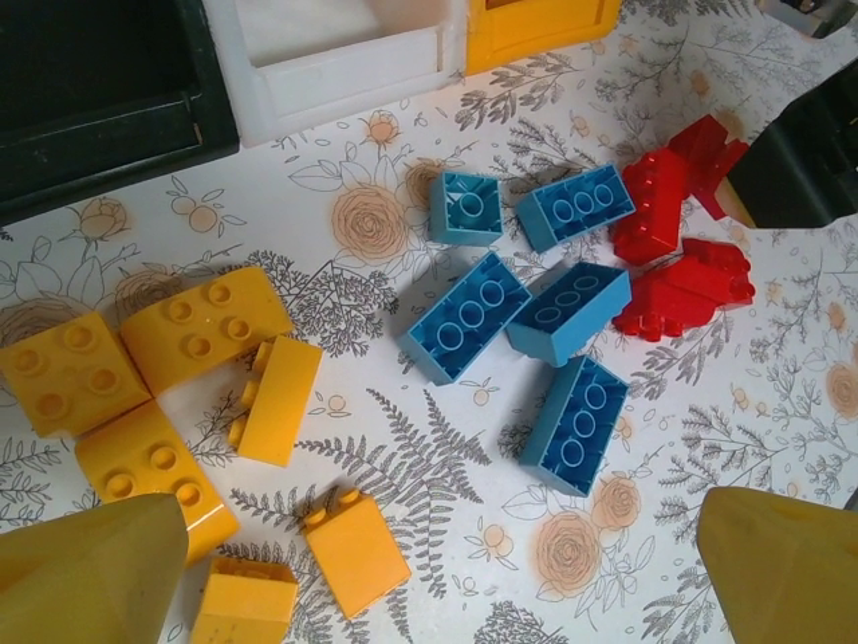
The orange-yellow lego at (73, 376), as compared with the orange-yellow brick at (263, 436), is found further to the left in the image.
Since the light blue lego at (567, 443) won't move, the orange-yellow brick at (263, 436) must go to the right in the image to meet it.
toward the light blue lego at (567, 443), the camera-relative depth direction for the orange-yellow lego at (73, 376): farther
